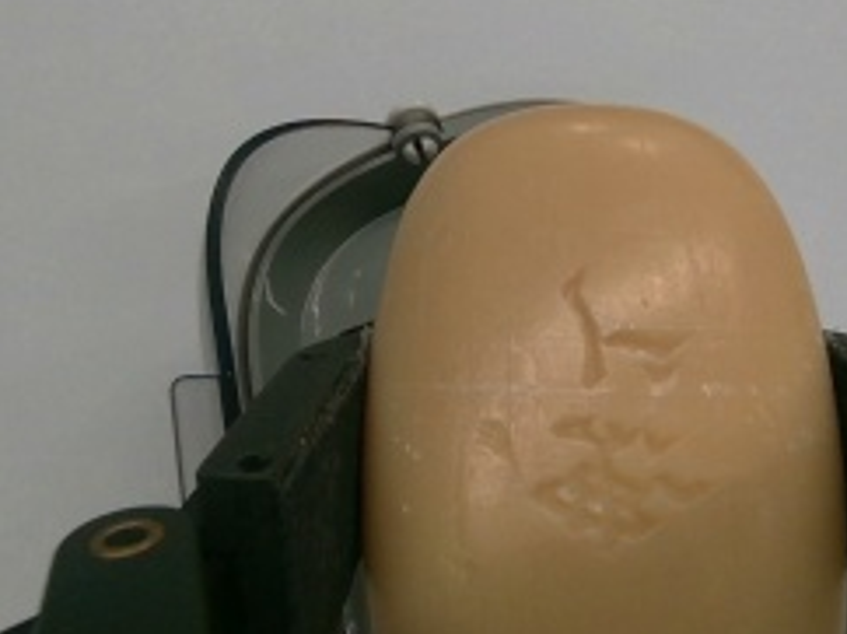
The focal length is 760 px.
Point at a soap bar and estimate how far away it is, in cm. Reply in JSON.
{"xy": [610, 562], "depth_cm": 7.5}
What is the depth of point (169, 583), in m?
0.060
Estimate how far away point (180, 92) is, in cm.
19.7
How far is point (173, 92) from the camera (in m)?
0.197
